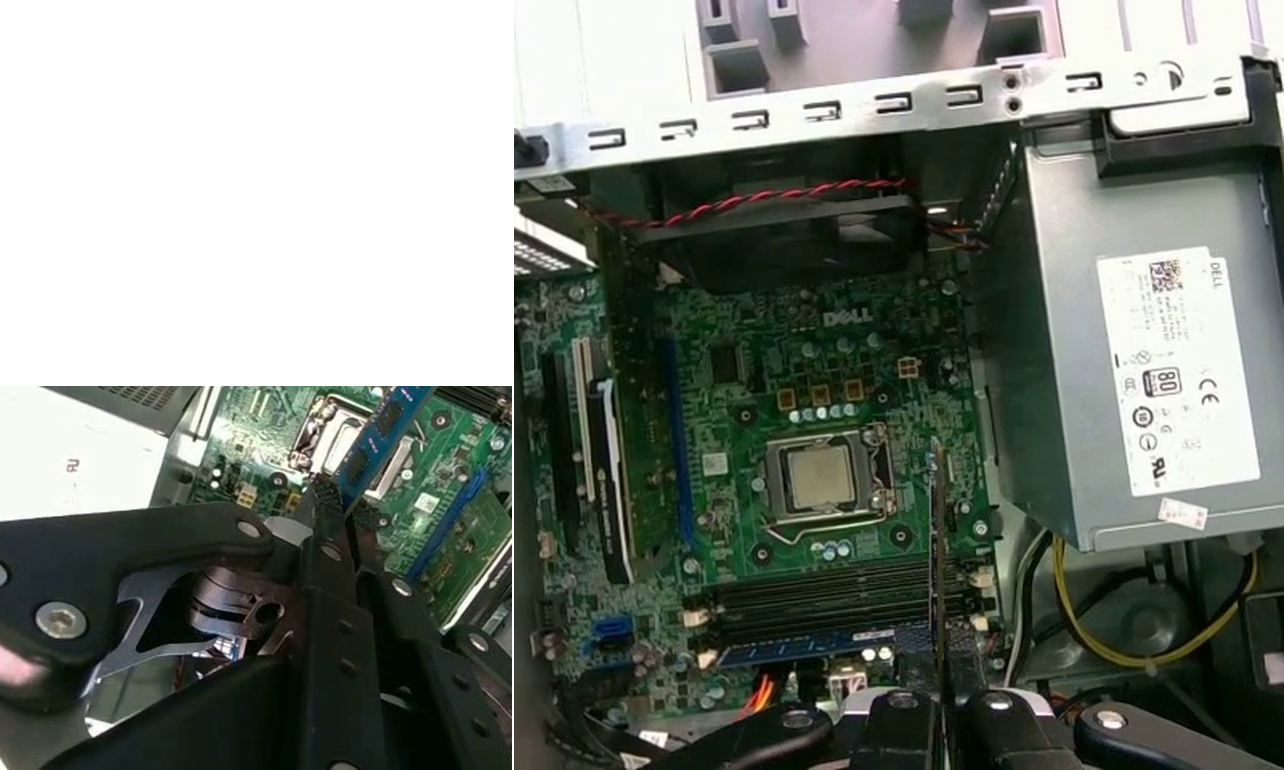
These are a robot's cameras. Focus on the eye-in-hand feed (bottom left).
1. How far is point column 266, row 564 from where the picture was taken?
Around 4.7 in.
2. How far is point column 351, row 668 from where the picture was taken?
Around 3.3 in.
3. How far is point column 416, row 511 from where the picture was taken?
Around 13.9 in.
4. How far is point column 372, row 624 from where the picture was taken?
Around 4.0 in.
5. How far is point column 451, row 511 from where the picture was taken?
Around 13.5 in.
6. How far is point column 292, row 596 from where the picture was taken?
Around 4.3 in.
